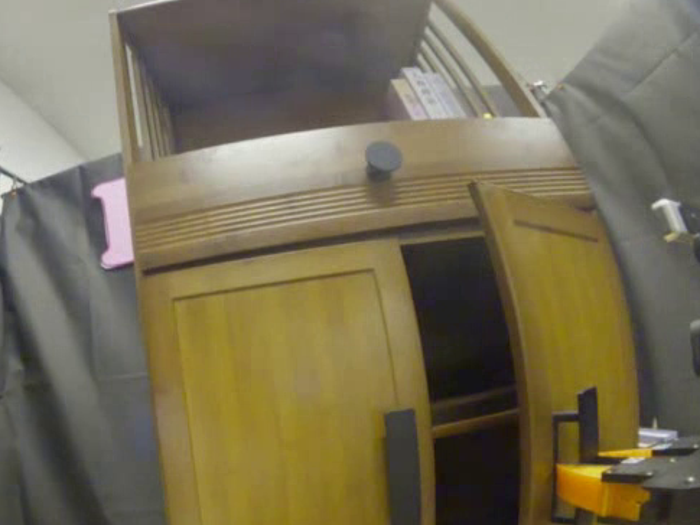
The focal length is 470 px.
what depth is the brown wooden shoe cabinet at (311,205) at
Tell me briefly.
Estimated at 0.522 metres.

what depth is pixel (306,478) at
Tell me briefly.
Estimated at 0.431 metres.

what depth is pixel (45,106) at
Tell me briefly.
Estimated at 2.590 metres.

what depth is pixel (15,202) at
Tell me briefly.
Estimated at 1.361 metres.

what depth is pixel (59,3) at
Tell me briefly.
Estimated at 1.970 metres.

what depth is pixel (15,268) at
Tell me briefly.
Estimated at 1.209 metres.

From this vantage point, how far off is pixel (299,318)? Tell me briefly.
Its depth is about 0.482 metres.

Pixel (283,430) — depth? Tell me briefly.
Its depth is about 0.442 metres.

